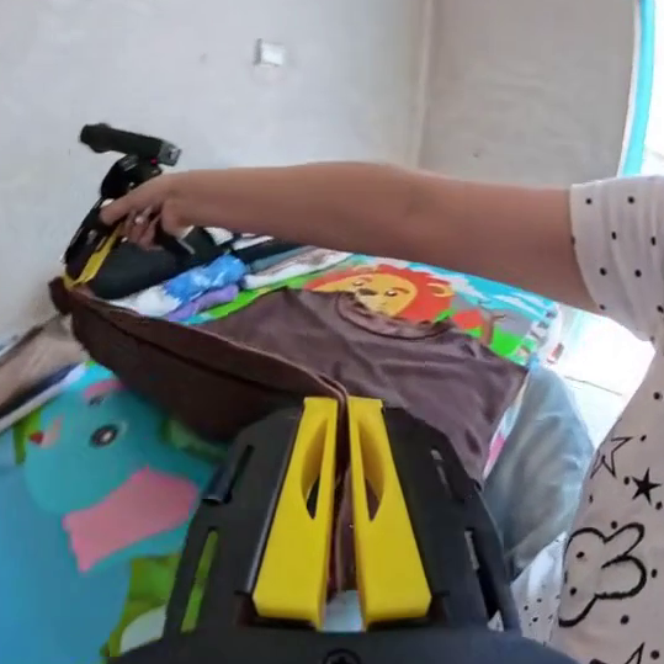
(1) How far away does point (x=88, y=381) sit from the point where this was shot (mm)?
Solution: 578
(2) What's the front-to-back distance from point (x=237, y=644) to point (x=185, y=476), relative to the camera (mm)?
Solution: 373
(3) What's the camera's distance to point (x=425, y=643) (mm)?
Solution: 40
